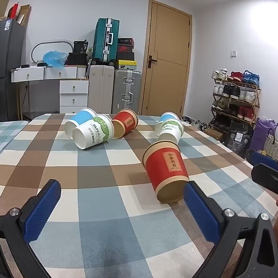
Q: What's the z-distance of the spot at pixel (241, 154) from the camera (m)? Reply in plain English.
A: About 1.28 meters from the camera.
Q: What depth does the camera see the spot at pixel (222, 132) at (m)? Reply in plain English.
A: About 1.67 meters from the camera.
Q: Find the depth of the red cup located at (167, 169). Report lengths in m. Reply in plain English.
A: 0.20 meters.
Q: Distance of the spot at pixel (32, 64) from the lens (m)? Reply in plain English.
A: It's 1.34 meters away.
